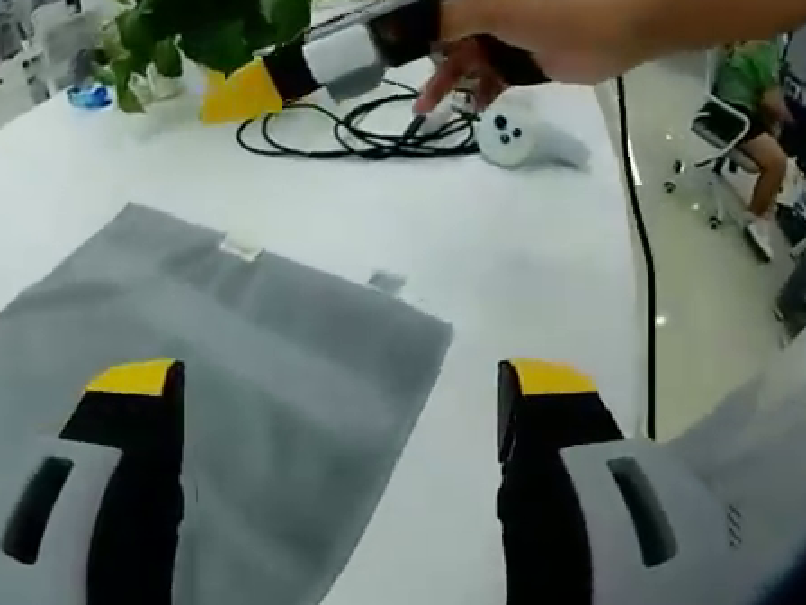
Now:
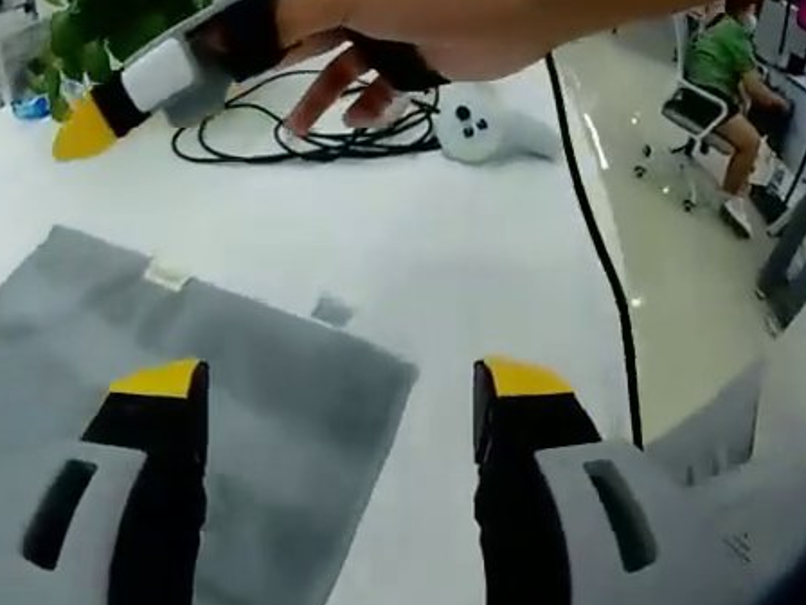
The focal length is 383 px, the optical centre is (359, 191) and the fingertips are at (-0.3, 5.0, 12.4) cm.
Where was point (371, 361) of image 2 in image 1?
[416, 322]
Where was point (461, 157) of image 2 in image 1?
[498, 161]
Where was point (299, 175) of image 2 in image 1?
[356, 170]
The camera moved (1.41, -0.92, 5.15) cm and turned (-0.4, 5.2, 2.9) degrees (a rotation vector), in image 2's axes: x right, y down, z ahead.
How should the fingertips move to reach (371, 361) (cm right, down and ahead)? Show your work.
Same point in image 1: (416, 322)
Lens distortion: too large to triangulate
Depth ≈ 20.1 cm
Right of the camera ≈ 0.7 cm
Down from the camera ≈ 9.6 cm
Offset = (right, down, depth) - fingertips = (0.7, 9.6, 20.1) - (-0.3, 5.0, 12.4) = (1.0, 4.6, 7.7) cm
If I closed now, would that point be between the fingertips? no
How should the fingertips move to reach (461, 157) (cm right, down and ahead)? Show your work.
Same point in image 1: (498, 161)
Lens distortion: small
Without the rotation = (498, 161) rotated by (0.4, -5.2, -2.9) degrees = (458, 153)
Disparity in y = 153 - 157 = -4 px, too small to triangulate
Depth ≈ 35.5 cm
Right of the camera ≈ 9.7 cm
Down from the camera ≈ -3.3 cm
Offset = (right, down, depth) - fingertips = (9.7, -3.3, 35.5) - (-0.3, 5.0, 12.4) = (10.0, -8.3, 23.1) cm
If I closed now, would that point be between the fingertips? no
